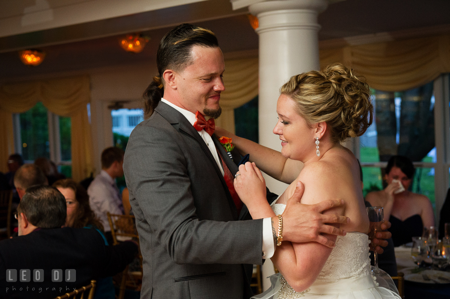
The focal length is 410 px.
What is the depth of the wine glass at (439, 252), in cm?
252.5
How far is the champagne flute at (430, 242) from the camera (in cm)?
260.7
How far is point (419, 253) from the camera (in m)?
2.598
